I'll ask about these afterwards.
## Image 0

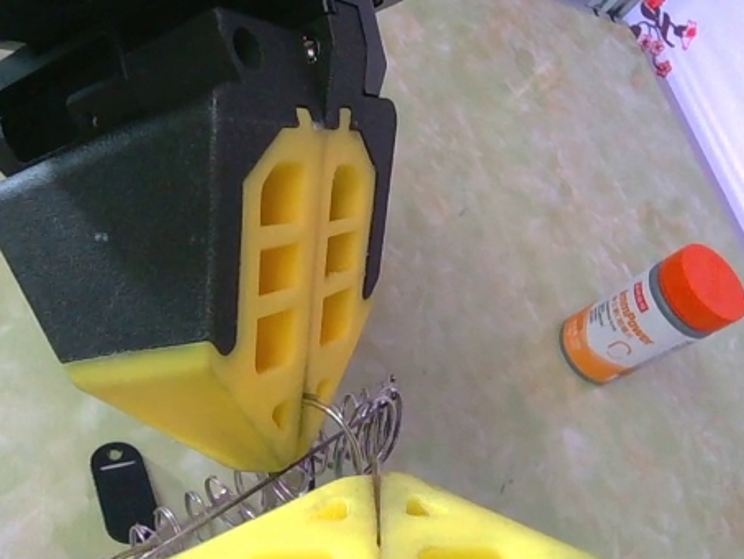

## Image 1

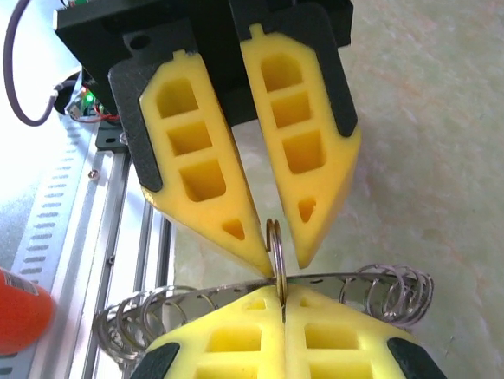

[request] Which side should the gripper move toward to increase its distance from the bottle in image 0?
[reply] left
